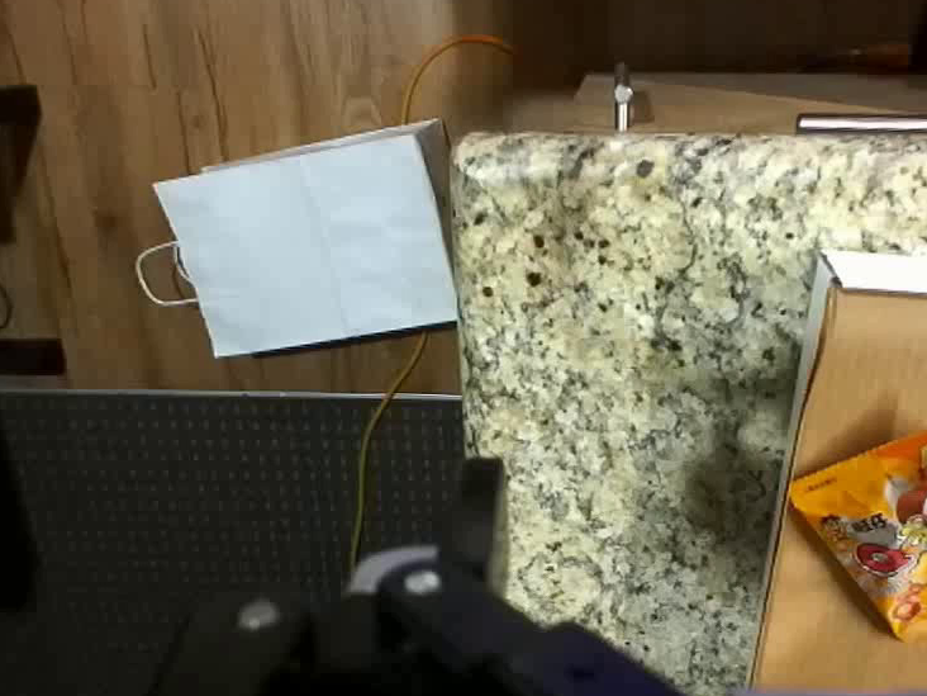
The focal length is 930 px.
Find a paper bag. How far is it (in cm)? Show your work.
Location: (313, 241)
Edge pixels: (297, 147), (333, 345)
Apparent span = sqrt((333 - 297)^2 + (345 - 147)^2) = 201 px
Physical span: about 26.6 cm
Distance = focal length * physical span / apparent span = 930 * 26.6 / 201 = 123.1 cm
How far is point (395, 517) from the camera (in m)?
1.438
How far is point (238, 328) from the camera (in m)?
1.270
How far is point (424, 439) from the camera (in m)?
1.385
